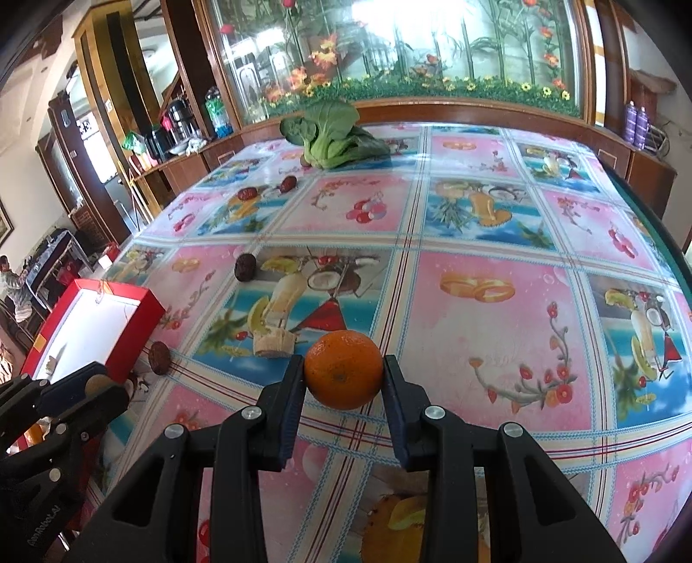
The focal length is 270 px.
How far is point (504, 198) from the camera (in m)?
0.233
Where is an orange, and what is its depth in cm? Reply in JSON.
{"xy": [344, 369], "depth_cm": 10.3}
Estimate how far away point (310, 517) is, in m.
0.092
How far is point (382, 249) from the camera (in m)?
0.210
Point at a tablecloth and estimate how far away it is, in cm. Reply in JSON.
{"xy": [498, 329], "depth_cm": 14.0}
